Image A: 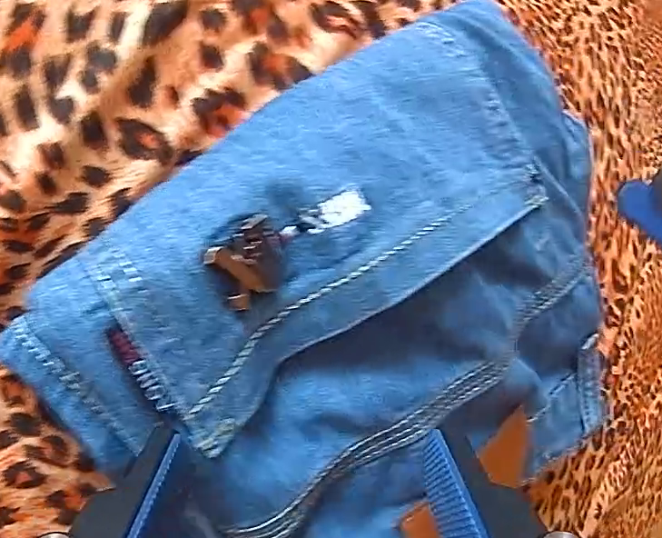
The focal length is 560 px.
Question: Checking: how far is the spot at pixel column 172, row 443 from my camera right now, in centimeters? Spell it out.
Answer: Eleven centimetres

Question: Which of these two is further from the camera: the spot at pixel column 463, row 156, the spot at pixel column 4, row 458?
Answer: The spot at pixel column 463, row 156

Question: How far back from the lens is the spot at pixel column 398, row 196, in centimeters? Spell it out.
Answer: Fourteen centimetres

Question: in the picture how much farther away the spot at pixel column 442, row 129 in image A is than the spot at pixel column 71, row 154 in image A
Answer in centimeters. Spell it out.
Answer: Two centimetres

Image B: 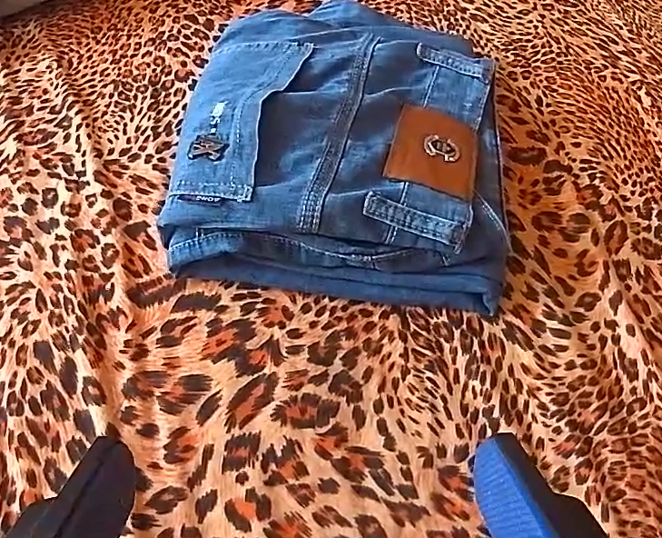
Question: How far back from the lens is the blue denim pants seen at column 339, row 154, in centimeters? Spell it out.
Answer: Thirty-two centimetres

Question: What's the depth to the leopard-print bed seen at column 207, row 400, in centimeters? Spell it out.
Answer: Twenty-nine centimetres

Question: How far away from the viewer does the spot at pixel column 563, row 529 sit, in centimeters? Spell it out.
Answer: Eight centimetres

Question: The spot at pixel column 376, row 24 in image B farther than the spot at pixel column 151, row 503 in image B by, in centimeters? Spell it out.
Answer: Eighteen centimetres

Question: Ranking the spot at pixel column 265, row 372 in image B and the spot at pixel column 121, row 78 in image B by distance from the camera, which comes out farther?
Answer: The spot at pixel column 121, row 78 in image B

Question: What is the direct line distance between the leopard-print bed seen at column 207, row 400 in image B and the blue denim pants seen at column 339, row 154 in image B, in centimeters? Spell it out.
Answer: Sixteen centimetres

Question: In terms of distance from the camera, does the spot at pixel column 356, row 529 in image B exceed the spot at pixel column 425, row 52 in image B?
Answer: No

